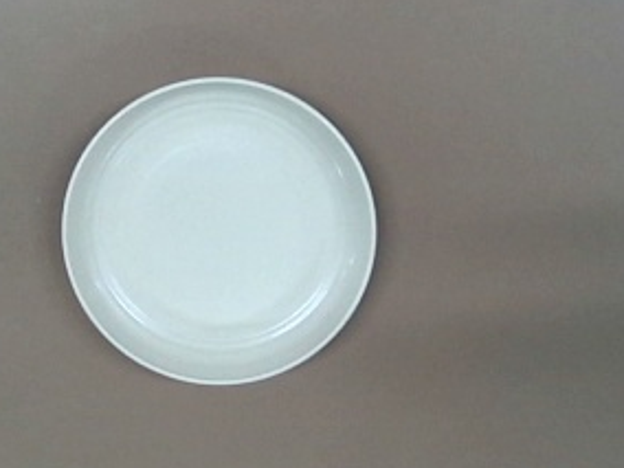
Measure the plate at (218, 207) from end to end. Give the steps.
Real span ≈ 19.9 cm
Opposite edges: (62, 230), (374, 230)
Span in pixels = 374 − 62 = 312 px
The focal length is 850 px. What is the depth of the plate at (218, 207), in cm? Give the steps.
Distance from the camera = focal length × real span ÷ span in pixels = 850 × 19.9 ÷ 312 = 54.2 cm
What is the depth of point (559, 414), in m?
0.584
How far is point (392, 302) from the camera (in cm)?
57.2
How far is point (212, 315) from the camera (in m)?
0.568
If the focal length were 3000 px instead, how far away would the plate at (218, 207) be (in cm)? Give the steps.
Distance from the camera = focal length × real span ÷ span in pixels = 3000 × 19.9 ÷ 312 = 191.3 cm
